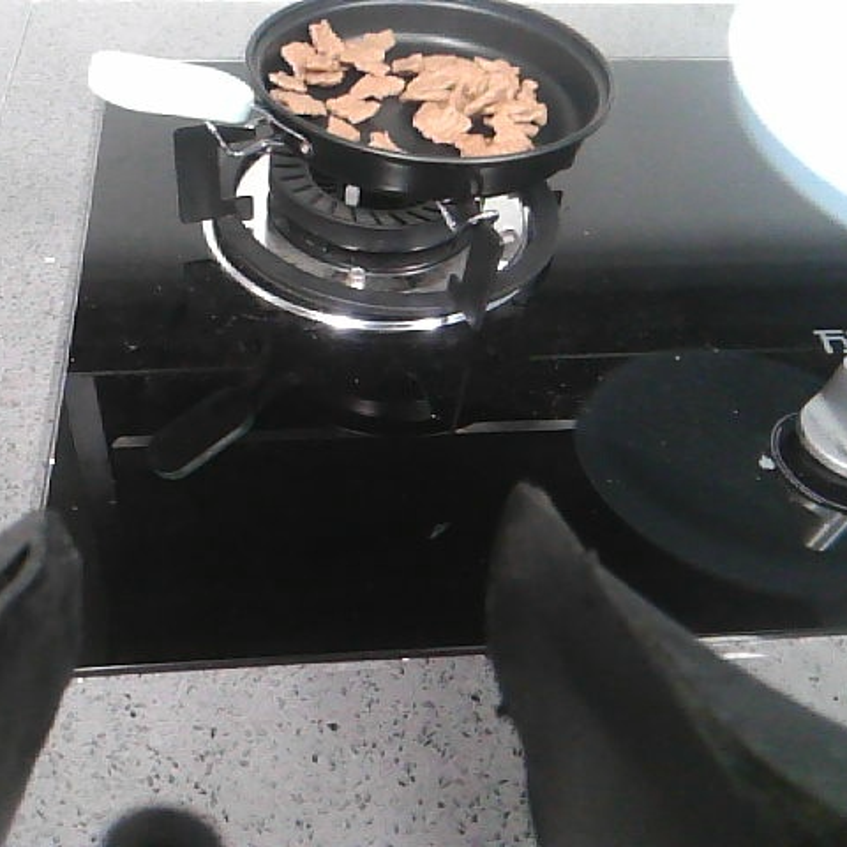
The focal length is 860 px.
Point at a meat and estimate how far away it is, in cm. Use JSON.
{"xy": [357, 110], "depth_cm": 39.6}
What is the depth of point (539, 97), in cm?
40.7
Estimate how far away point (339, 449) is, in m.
0.348
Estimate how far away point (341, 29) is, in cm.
44.3
